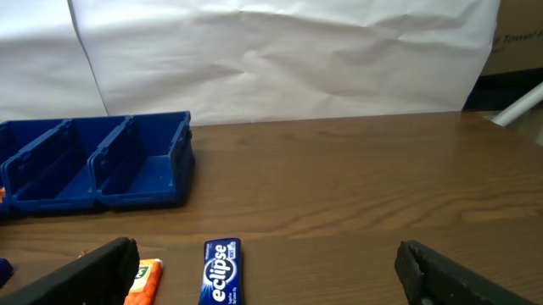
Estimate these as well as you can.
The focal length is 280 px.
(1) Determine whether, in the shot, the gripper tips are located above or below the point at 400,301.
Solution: above
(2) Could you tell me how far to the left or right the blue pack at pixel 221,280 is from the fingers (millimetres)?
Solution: left by 46
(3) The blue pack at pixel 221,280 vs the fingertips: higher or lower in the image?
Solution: lower
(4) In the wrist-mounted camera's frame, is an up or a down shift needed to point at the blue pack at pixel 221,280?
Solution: down
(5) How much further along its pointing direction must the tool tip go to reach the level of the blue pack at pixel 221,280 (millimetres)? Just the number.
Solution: 94
